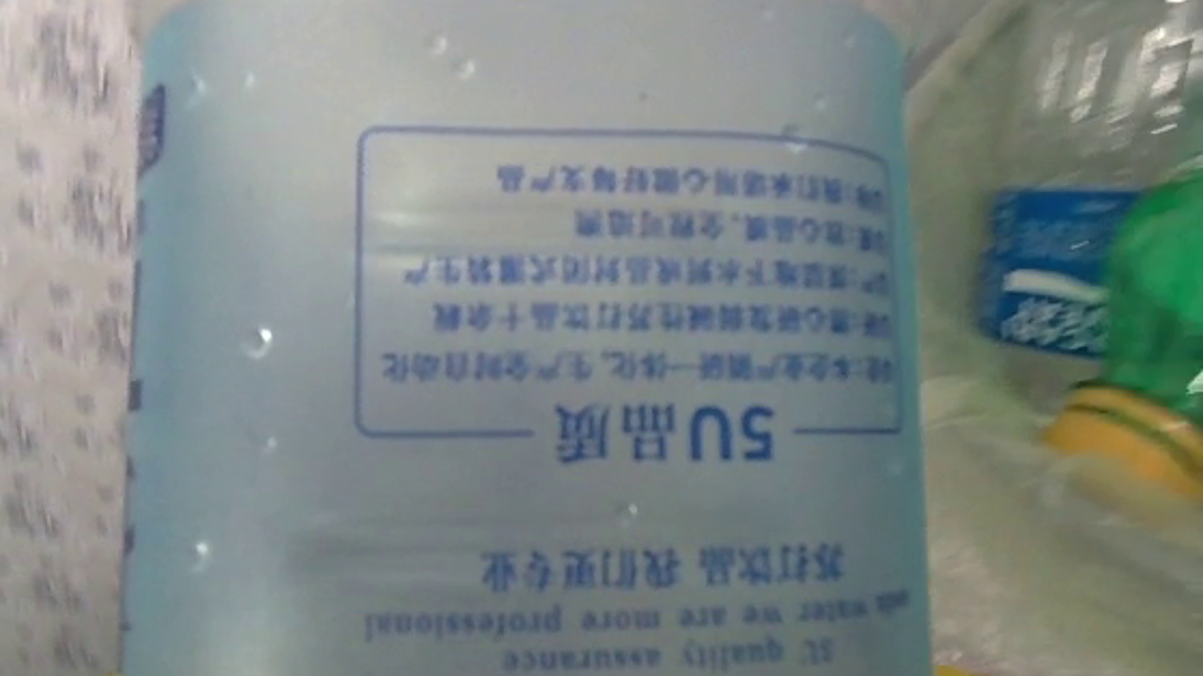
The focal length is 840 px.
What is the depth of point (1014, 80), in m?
0.267
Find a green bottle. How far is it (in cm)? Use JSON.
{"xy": [1161, 302], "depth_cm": 19.0}
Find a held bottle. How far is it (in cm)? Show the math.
Location: (515, 442)
Edges: (130, 405), (917, 405)
Apparent size = 917 - 130 = 787 px
Real size ≈ 5.7 cm
Distance = focal length × real size / apparent size = 840 × 5.7 / 787 = 6.1 cm
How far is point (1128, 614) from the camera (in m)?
0.159
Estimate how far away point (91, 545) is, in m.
0.633
